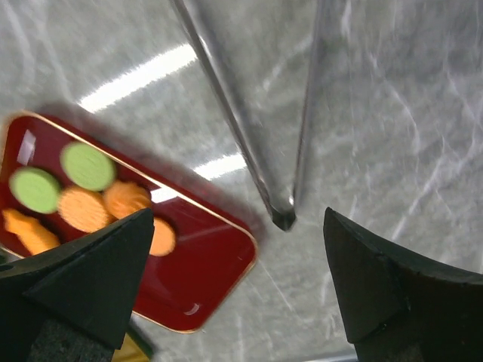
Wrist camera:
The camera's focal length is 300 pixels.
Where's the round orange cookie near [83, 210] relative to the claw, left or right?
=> Left.
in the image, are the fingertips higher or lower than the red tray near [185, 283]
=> Higher.
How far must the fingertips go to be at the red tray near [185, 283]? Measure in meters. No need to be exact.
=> Around 0.20 m.
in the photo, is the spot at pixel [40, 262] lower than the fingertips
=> Yes.
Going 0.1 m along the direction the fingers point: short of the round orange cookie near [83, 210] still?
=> No.
